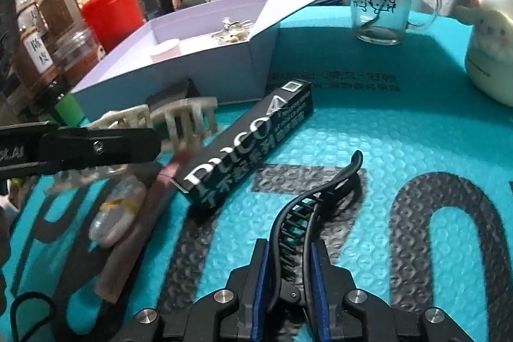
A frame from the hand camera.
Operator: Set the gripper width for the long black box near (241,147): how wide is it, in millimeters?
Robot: roughly 31 millimeters
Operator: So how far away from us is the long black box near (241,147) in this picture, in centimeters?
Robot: Roughly 15 centimeters.
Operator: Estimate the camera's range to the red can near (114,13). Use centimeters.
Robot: Somewhere near 26 centimeters.
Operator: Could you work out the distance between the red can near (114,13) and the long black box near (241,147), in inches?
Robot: Looks like 14 inches.
